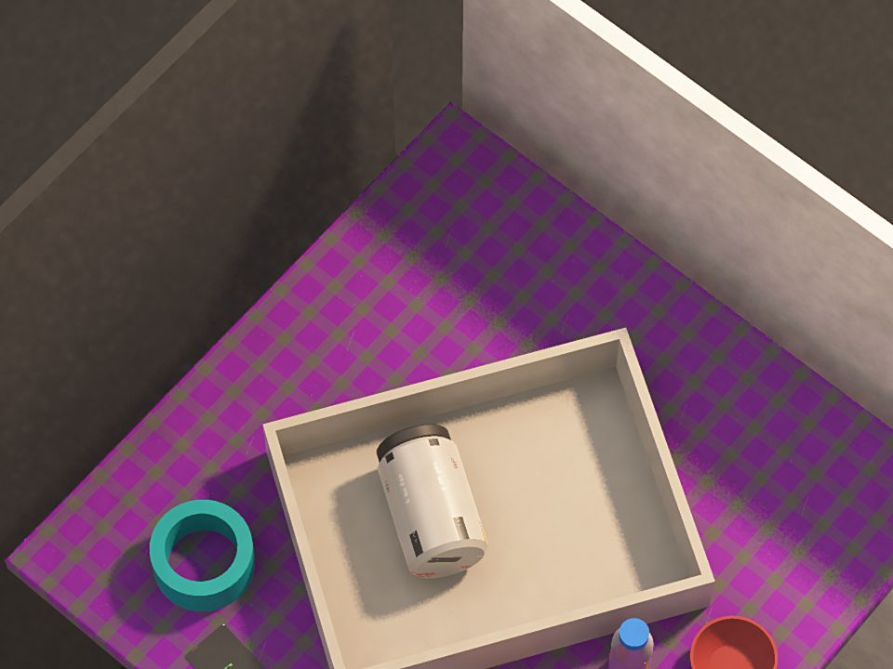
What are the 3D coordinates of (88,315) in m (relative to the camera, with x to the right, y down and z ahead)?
(-0.381, -0.020, 3.355)

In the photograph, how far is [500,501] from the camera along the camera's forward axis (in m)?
3.346

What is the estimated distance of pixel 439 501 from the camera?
3.253m

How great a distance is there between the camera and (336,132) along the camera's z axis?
11.844 ft

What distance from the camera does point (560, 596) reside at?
3300mm

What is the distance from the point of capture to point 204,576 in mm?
3313

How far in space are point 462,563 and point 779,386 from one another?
1.338 ft

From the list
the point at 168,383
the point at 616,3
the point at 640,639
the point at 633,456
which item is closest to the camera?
the point at 640,639

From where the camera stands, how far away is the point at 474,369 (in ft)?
10.931

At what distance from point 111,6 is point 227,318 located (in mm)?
1070

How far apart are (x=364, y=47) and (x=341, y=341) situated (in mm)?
340

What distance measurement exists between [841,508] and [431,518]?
1.466ft

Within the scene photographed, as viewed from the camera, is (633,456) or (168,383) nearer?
(633,456)

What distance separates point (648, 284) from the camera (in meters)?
3.457

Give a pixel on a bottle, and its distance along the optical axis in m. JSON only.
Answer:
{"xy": [632, 646], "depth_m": 3.160}

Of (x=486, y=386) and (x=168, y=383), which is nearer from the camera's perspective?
(x=486, y=386)

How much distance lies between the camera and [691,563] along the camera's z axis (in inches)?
128.91

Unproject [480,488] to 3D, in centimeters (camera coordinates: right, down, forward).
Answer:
(3.6, 16.4, 335.2)
